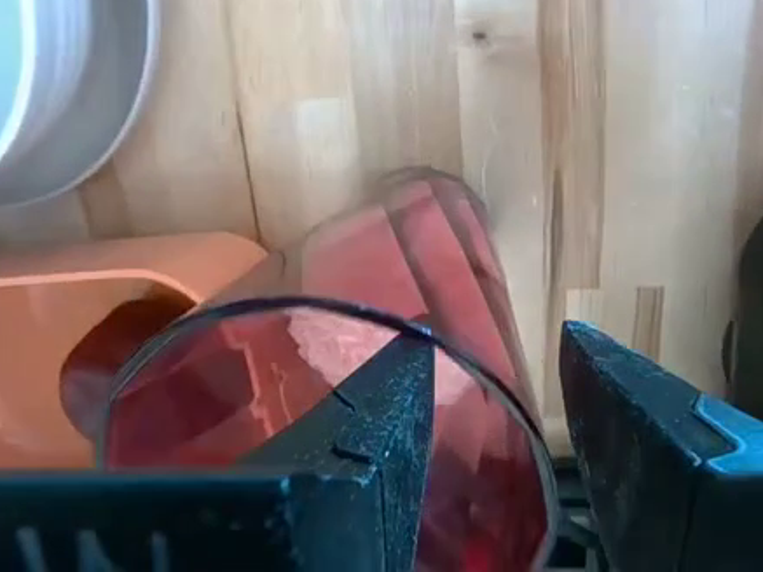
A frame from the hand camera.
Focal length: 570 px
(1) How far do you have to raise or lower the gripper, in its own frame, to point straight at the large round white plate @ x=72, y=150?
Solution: 1.5 centimeters up
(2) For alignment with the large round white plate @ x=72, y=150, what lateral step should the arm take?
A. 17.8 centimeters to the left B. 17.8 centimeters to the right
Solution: A.
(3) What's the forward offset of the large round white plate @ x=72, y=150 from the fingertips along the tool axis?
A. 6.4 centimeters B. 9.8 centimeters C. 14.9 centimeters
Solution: C.
